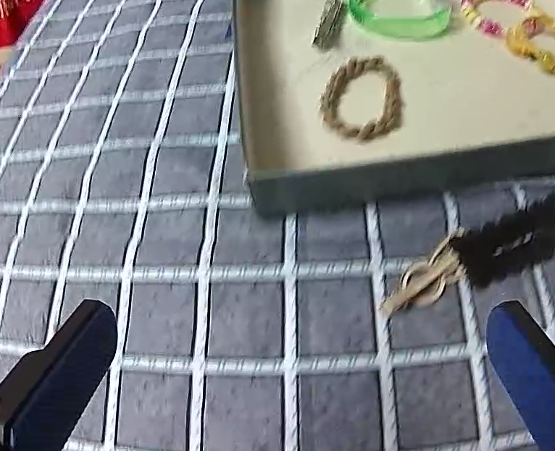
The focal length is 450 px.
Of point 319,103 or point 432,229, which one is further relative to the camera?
point 319,103

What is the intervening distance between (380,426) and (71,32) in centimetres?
37.6

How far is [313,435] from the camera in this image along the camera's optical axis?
0.17 metres

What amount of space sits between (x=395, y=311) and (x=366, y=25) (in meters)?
0.20

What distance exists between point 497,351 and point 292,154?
159 mm

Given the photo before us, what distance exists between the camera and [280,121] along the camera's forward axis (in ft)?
0.81

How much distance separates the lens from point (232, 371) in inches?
7.21

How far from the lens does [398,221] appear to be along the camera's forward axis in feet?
0.69

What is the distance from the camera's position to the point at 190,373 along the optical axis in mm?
184

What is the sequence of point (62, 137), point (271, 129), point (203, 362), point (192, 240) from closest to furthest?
point (203, 362)
point (192, 240)
point (271, 129)
point (62, 137)

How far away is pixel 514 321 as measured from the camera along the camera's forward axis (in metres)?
0.10

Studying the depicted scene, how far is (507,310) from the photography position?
0.10 metres

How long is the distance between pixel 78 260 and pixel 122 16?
0.763 feet

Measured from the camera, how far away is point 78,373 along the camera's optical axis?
0.293ft

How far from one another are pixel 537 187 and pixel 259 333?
0.522 feet

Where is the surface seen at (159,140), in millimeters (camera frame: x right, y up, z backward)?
(-70, 49, -255)

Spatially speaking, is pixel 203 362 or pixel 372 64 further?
pixel 372 64

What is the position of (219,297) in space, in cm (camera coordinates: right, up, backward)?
(-2.6, -3.3, -20.1)

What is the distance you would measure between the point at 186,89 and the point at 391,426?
229 mm

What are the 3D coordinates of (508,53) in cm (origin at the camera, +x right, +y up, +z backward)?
(15.8, 11.5, -26.0)

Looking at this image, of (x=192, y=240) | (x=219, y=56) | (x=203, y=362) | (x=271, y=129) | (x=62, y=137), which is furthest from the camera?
(x=219, y=56)

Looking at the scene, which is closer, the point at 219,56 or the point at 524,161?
the point at 524,161

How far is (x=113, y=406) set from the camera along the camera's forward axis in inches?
7.06
